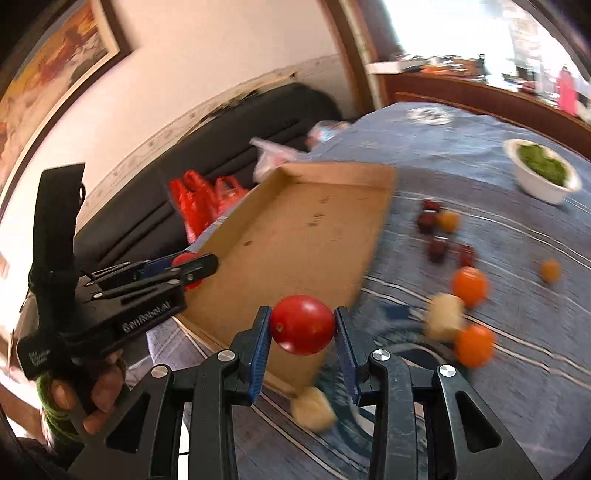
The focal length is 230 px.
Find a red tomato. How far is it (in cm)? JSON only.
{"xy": [300, 324], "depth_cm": 10.1}
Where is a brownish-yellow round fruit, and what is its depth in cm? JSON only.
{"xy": [448, 220], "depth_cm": 21.3}
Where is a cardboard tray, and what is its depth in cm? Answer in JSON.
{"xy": [304, 234], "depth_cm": 29.0}
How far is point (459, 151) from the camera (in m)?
0.32
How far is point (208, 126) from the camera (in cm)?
99.1
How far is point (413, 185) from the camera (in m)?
0.29
